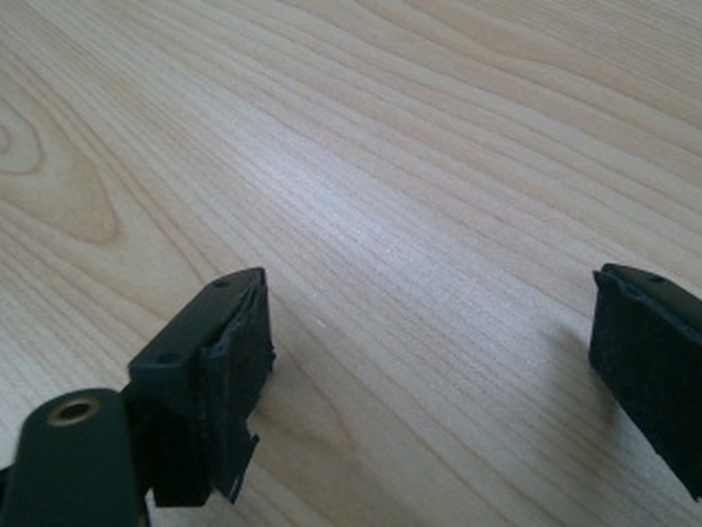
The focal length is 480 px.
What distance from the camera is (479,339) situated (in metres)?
0.103

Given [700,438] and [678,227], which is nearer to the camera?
[700,438]

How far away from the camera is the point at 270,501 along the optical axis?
9.2cm

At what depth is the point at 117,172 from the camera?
0.449 feet

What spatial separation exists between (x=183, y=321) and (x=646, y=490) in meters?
0.089

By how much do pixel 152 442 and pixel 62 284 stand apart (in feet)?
0.243

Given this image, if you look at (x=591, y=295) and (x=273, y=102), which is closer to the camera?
(x=591, y=295)

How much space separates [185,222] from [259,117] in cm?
4.0

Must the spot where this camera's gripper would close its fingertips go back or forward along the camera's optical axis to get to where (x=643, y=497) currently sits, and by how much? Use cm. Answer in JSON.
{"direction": "back", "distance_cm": 2.5}

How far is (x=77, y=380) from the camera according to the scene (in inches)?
4.20

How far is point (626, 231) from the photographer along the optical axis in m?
0.114

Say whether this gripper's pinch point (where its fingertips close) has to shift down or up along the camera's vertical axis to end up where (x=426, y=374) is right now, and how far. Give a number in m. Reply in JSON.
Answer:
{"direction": "down", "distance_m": 0.017}

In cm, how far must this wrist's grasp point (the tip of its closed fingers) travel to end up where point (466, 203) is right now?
2.7

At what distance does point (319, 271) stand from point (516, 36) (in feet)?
0.356

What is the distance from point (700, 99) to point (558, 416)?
0.364ft

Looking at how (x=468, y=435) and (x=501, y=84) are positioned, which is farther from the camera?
(x=501, y=84)

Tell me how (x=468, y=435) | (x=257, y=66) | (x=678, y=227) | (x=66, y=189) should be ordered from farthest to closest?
(x=257, y=66), (x=66, y=189), (x=678, y=227), (x=468, y=435)

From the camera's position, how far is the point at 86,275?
0.395ft

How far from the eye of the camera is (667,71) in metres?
0.142

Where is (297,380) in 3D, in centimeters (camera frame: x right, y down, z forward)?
(-1.1, 2.5, 10.3)

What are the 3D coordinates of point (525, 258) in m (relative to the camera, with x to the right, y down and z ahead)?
(0.042, -0.001, 0.112)

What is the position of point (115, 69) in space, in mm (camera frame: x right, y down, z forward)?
(-75, -63, 160)

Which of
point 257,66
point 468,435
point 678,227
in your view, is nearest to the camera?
point 468,435

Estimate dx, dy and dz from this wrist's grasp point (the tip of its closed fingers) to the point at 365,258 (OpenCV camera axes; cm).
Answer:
(-1.5, -0.8, 0.5)

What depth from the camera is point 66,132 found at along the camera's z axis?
0.480ft

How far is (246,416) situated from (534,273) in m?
0.072

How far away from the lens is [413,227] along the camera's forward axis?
0.393 ft
